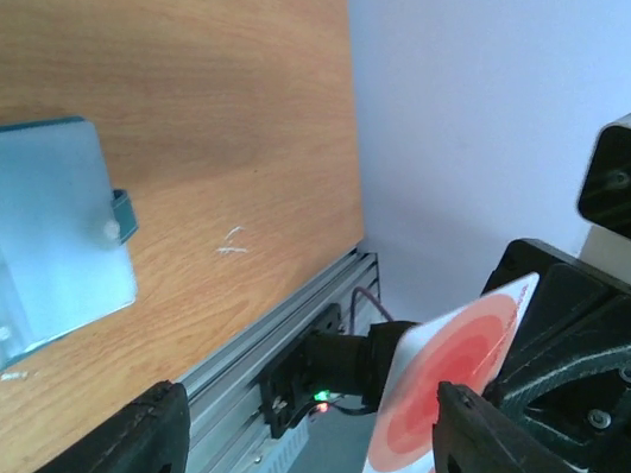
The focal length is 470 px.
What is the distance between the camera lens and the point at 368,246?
2.530 ft

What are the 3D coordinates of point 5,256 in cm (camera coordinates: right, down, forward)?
(-13.3, 0.8, 19.5)

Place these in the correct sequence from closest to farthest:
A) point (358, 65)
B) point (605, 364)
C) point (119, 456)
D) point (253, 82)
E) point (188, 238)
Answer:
point (119, 456)
point (605, 364)
point (188, 238)
point (253, 82)
point (358, 65)

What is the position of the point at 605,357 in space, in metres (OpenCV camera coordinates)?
(0.090, 0.037, 0.144)

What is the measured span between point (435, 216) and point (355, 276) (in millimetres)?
162

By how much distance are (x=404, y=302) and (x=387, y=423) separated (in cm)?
68.8

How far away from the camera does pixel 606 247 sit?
188mm

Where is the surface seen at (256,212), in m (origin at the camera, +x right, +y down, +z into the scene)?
(-0.053, -0.022, 0.417)

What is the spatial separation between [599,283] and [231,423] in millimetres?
298

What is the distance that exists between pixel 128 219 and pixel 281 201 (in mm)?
226

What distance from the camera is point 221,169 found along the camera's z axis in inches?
14.46

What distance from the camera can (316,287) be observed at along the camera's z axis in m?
0.560

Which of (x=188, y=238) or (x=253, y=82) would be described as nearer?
(x=188, y=238)

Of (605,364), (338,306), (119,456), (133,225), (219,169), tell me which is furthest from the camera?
(338,306)

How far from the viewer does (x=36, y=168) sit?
204 millimetres

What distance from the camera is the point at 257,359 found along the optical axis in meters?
0.417

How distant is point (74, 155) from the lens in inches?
8.59

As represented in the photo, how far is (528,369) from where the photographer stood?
0.139 meters

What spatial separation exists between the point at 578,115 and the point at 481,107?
4.85 inches

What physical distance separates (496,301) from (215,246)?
0.900 ft

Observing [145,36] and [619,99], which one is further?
[619,99]

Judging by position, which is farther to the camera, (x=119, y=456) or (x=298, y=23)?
(x=298, y=23)

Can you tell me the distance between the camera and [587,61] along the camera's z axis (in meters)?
0.608
